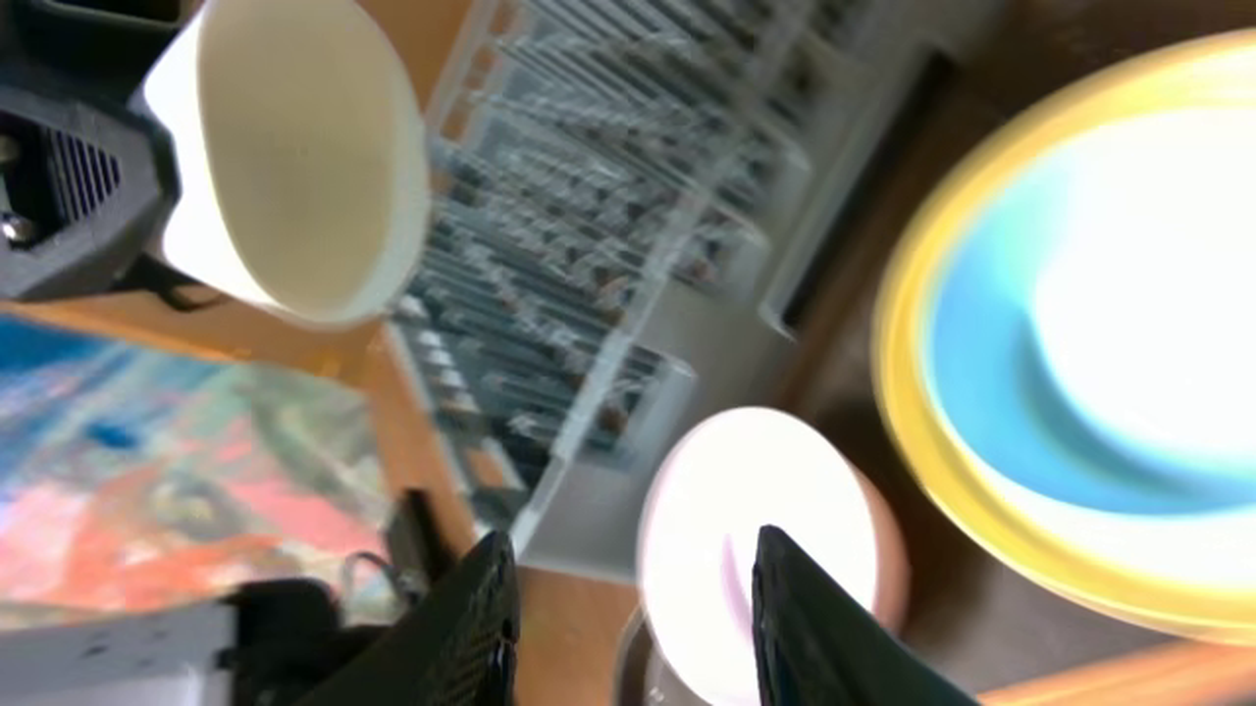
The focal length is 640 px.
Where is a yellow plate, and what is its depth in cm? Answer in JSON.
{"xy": [1198, 75], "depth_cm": 20.5}
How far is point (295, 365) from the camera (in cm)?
91.4
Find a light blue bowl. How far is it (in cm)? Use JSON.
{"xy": [995, 399], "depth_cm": 22.7}
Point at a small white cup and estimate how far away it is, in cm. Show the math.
Position in the image: (277, 91)
Endpoints: (177, 162), (424, 162)
Size in pixels = 424 − 177 = 247 px
Real size ≈ 6.4 cm
Depth = focal length × real size ÷ size in pixels = 640 × 6.4 ÷ 247 = 16.6 cm
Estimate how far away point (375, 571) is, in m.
0.613
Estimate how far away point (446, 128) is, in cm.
66.3
